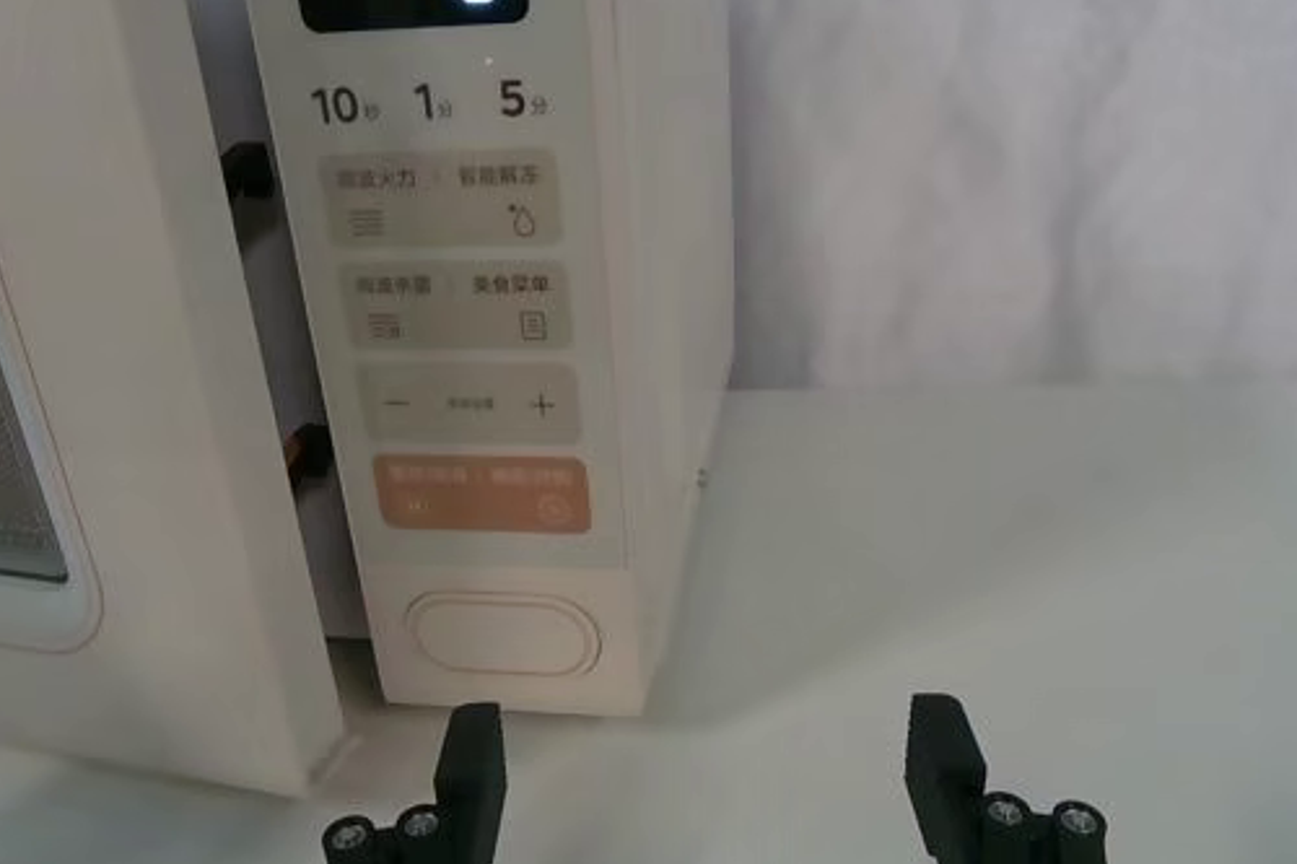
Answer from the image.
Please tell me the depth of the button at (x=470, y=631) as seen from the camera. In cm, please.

Approximately 28.9cm

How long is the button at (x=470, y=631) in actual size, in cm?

Approximately 5.6cm

